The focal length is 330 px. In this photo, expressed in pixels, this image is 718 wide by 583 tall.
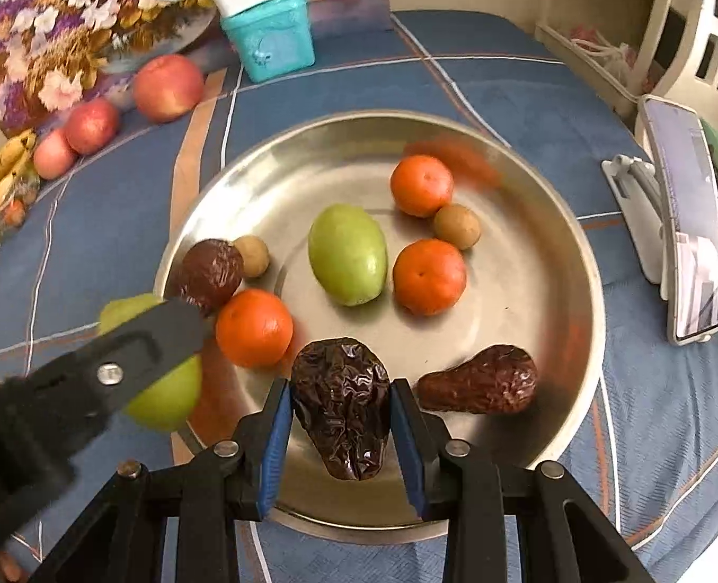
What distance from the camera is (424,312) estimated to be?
0.152 meters

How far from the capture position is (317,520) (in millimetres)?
105

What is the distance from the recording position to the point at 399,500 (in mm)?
119

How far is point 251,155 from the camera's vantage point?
0.182 m

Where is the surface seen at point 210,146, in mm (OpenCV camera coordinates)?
(-119, -120, 227)

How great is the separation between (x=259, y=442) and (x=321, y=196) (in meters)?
0.161

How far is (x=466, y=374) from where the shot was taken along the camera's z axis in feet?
0.427

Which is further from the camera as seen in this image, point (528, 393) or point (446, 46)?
point (446, 46)

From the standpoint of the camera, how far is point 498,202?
7.02 inches

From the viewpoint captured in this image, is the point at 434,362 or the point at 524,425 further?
the point at 434,362

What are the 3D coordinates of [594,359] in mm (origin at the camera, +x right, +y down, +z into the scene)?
(108, 29, 117)

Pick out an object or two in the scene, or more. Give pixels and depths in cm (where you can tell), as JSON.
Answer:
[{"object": "stand", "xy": [683, 227]}, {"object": "plate", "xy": [540, 280], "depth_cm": 16.0}, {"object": "wrinkled brown dried fruit", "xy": [342, 407], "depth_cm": 10.2}, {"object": "green fruit", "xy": [161, 396], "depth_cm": 8.9}]

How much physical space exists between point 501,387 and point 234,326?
0.120 meters

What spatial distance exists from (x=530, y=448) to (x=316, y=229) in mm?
142

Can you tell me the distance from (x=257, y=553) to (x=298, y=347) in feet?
0.386

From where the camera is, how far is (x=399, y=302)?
15.9 centimetres

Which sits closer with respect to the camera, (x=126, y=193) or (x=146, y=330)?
(x=146, y=330)

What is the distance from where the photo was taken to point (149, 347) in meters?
0.073
